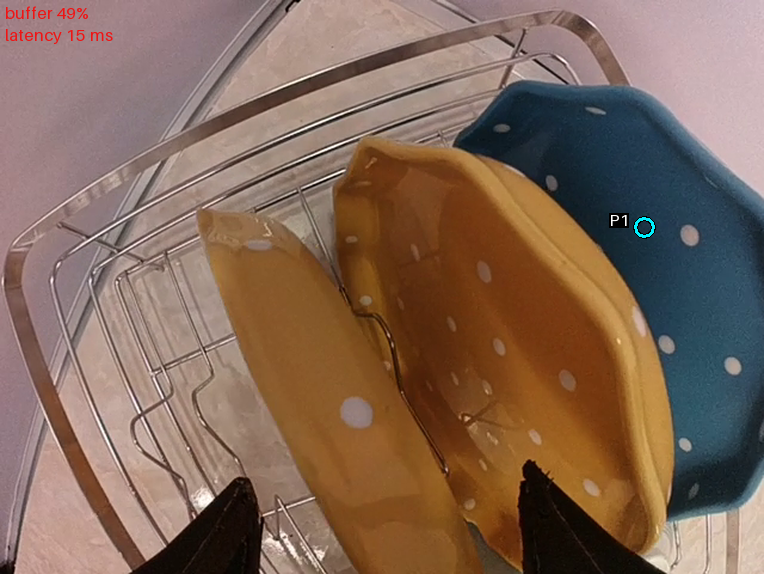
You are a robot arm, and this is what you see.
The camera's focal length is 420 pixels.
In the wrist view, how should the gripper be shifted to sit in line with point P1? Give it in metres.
0.08 m to the right / 0.05 m up
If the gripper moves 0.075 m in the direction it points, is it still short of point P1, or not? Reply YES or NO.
NO
